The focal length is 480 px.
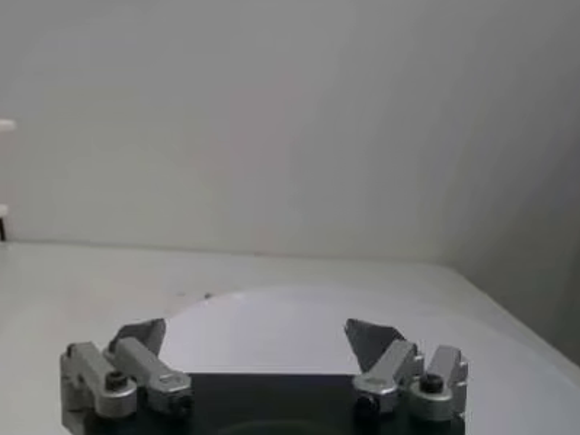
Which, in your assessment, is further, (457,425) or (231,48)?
(231,48)

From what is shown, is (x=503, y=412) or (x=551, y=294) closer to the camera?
(x=503, y=412)

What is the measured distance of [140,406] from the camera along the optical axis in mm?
140

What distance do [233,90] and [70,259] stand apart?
30.5 centimetres

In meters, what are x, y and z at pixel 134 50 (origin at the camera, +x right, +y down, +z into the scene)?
(-0.199, -0.213, 0.586)

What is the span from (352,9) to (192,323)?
434 millimetres

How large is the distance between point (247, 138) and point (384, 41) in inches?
8.36

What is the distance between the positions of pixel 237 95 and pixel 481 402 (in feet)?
1.435

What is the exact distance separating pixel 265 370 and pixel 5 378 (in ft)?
0.659

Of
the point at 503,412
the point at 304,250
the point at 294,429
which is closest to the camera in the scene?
the point at 294,429

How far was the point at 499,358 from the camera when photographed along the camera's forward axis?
42.9cm

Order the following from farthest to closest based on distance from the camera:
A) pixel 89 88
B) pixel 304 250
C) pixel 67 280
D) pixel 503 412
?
pixel 304 250 → pixel 89 88 → pixel 67 280 → pixel 503 412

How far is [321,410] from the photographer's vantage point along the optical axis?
14.7cm

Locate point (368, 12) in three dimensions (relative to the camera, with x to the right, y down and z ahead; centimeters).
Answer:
(9.6, -25.7, 60.8)

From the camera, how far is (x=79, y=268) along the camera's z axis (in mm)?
562

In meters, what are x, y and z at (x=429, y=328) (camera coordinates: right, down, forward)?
(0.132, 0.106, 0.476)

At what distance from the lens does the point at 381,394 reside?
14.8 cm

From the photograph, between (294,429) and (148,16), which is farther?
(148,16)

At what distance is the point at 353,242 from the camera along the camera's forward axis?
691mm

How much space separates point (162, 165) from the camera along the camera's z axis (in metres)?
0.629

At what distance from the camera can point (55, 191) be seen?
0.622 metres

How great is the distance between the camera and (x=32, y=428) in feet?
0.963

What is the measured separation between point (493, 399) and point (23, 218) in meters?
0.597
